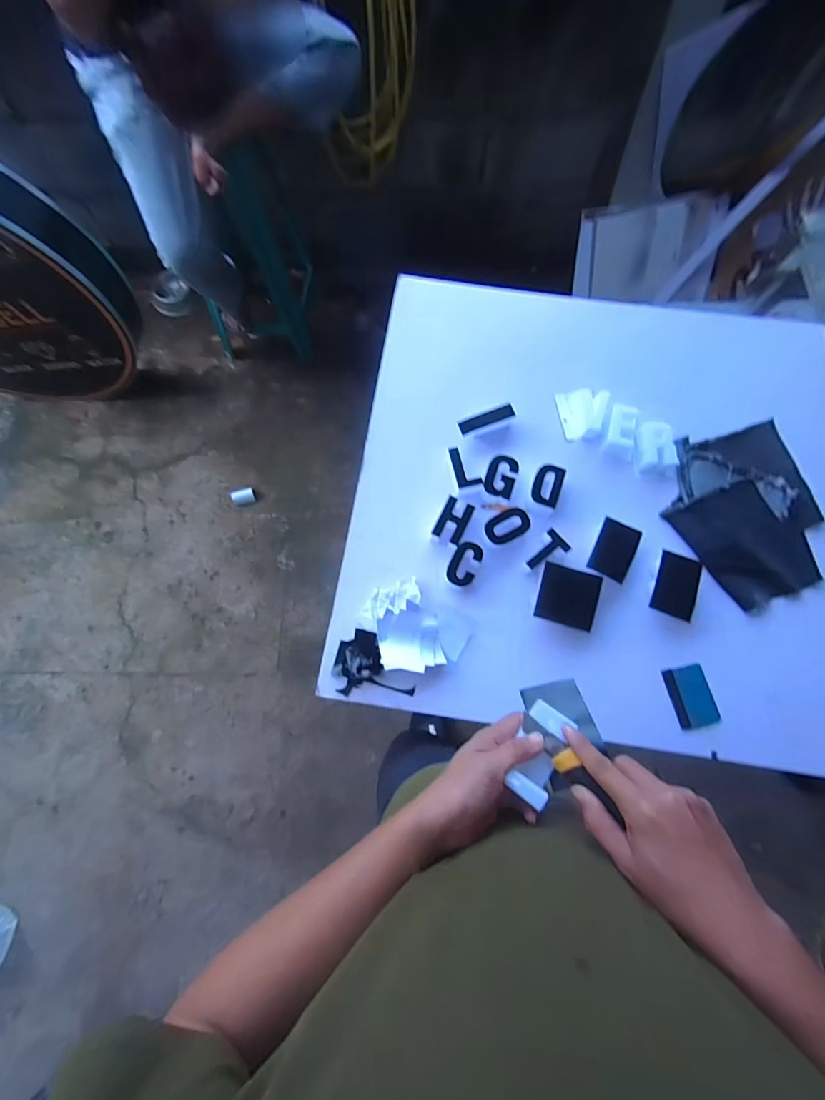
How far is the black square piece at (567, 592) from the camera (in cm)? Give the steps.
Edge pixels: (539, 588), (597, 605)
True size ≈ 10.7 cm
Apparent size = √((597 - 539)² + (605 - 588)²) = 60 px
Focal length ≈ 430 px
Distance from the camera = focal length × true size / apparent size = 430 × 10.7 / 60 = 76.7 cm
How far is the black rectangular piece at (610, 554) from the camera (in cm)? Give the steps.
Edge pixels: (625, 524), (603, 576)
True size ≈ 10.0 cm
Apparent size = √((625 - 603)² + (576 - 524)²) = 56 px
Distance from the camera = focal length × true size / apparent size = 430 × 10.0 / 56 = 76.8 cm
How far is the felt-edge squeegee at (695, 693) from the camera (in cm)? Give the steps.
Edge pixels: (679, 667), (702, 729)
True size ≈ 11.4 cm
Apparent size = √((702 - 679)² + (729 - 667)²) = 66 px
Distance from the camera = focal length × true size / apparent size = 430 × 11.4 / 66 = 74.3 cm
